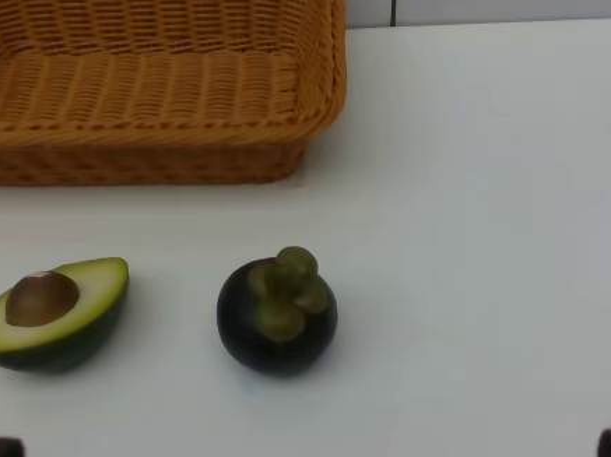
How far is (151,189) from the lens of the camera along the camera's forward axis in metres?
0.567

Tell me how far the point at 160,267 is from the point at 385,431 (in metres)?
0.176

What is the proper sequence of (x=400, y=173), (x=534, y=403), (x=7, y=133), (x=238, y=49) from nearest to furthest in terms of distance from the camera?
(x=534, y=403) < (x=7, y=133) < (x=400, y=173) < (x=238, y=49)

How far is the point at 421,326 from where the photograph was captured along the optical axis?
47.2 centimetres

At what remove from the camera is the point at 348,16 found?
27.21 inches

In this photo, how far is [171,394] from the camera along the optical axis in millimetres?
445

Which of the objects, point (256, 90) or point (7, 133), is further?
point (256, 90)

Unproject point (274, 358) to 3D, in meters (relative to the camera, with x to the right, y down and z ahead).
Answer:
(-0.015, 0.065, 0.417)

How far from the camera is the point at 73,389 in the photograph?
1.479 ft

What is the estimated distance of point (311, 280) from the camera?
0.426 metres

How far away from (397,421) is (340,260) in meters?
0.117

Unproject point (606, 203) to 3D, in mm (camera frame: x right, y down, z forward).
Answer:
(188, -15, 537)

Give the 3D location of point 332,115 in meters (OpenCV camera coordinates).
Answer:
(0.016, -0.067, 0.499)

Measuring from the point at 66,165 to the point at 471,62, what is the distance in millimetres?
314

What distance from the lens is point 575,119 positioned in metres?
0.599

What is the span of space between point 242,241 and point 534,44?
0.299 metres

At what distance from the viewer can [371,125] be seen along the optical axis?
1.986ft

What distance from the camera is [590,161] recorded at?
1.858 feet

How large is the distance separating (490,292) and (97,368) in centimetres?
22.7

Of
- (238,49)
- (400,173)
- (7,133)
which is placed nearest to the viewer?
(7,133)

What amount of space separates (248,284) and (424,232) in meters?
0.143

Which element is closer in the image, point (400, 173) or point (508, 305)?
point (508, 305)

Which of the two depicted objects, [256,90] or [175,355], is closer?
[175,355]
